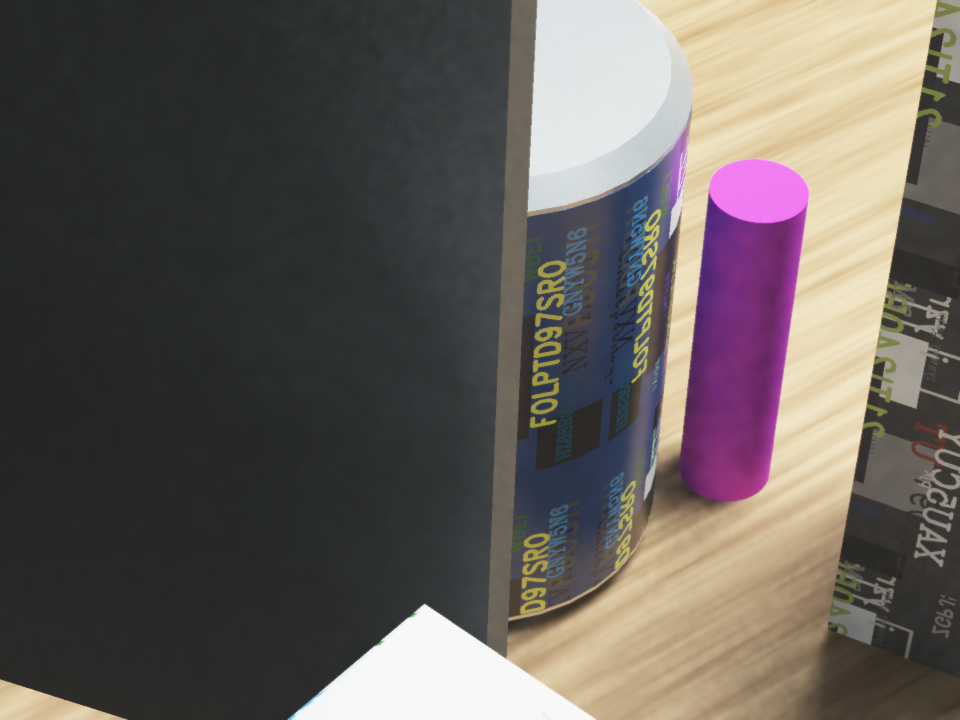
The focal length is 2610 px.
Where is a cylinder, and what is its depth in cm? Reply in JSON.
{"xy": [742, 327], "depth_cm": 49.6}
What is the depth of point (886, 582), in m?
0.488
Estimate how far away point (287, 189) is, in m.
0.276
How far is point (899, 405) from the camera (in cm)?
45.9
